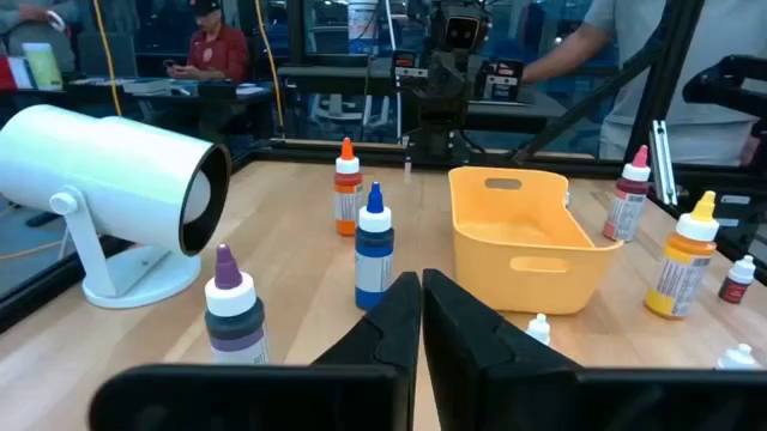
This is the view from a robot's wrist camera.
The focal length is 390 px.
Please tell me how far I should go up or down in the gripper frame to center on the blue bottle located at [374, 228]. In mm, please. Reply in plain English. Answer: Move the gripper 62 mm down.
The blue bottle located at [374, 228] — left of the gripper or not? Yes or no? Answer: yes
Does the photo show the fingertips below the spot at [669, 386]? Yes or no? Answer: No.
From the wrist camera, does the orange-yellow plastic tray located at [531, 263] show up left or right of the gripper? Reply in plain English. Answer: Looks like right.
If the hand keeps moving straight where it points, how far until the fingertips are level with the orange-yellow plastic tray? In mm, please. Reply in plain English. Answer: Approx. 211 mm.
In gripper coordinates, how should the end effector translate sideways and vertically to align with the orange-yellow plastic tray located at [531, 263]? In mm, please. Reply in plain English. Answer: You'd move 116 mm right and 98 mm down.
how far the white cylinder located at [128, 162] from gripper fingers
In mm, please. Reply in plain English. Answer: 303 mm away.
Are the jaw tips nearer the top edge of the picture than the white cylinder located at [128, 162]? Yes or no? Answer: No.
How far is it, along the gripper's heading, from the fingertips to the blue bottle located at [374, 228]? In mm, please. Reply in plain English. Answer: Estimated 206 mm.
